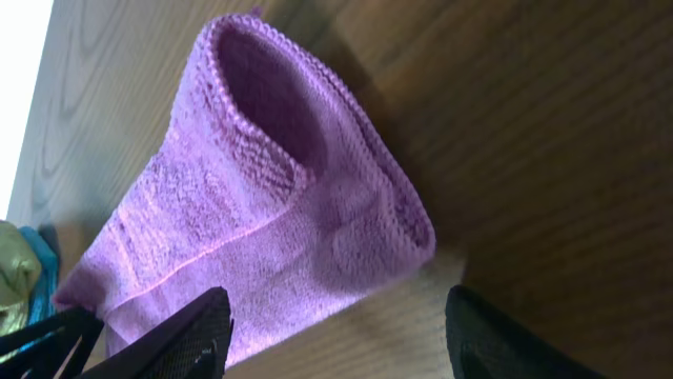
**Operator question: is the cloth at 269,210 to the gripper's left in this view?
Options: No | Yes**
Yes

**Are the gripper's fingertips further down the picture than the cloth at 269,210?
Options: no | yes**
yes

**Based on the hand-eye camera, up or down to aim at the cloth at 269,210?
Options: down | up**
up

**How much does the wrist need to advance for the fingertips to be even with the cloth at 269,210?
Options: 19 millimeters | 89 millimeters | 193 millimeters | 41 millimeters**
41 millimeters

